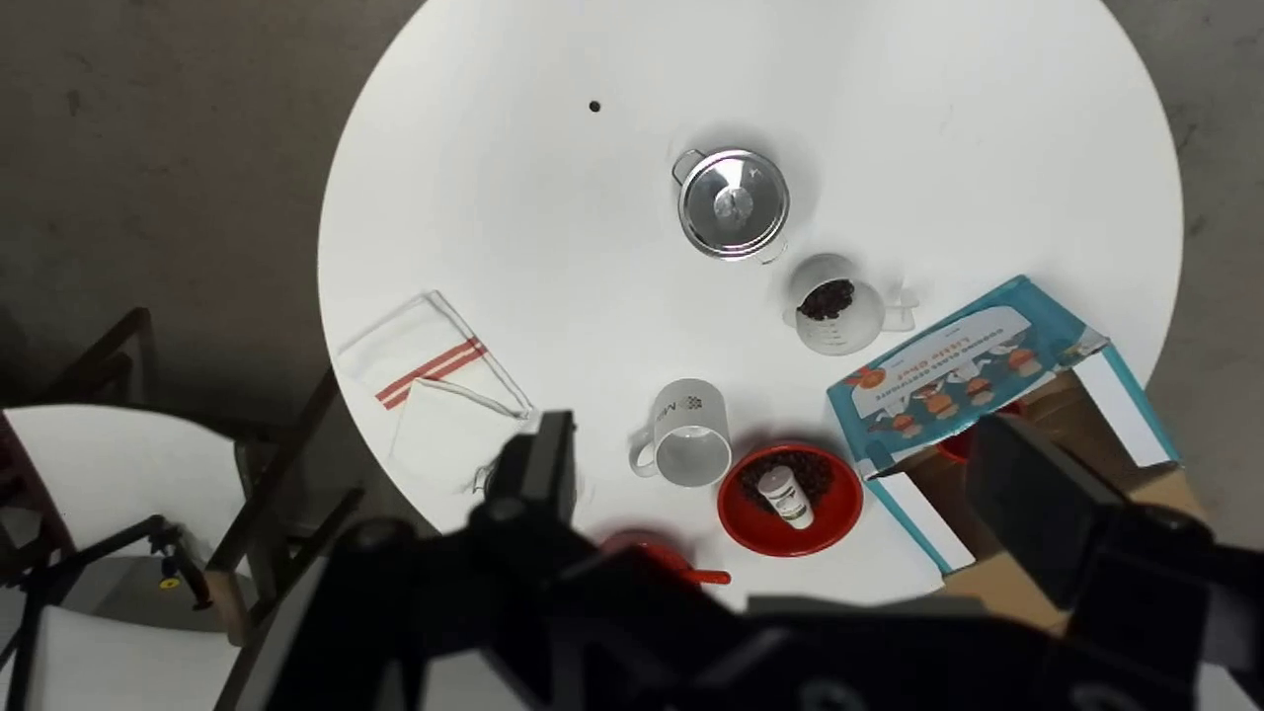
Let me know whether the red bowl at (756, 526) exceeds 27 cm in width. no
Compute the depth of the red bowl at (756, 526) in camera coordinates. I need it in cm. 88.8 cm
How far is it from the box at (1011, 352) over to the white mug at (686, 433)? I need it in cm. 34.8 cm
